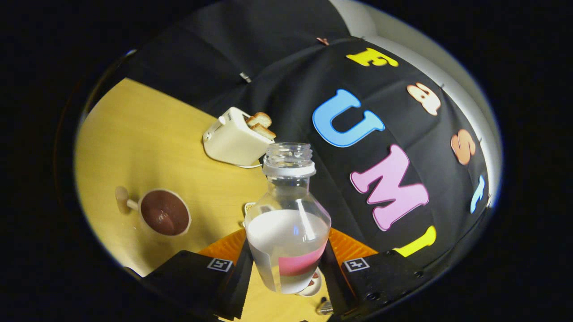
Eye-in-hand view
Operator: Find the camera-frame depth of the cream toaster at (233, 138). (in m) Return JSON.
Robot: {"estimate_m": 0.389}
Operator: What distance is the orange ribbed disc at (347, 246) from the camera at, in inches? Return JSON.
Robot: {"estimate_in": 3.5}
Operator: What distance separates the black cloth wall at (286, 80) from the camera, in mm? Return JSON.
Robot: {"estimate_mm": 805}
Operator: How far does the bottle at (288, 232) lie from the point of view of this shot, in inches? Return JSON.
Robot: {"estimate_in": 3.1}
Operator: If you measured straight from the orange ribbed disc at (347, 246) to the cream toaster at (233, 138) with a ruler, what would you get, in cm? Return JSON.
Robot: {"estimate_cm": 39.7}
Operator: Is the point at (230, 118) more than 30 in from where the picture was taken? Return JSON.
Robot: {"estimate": false}
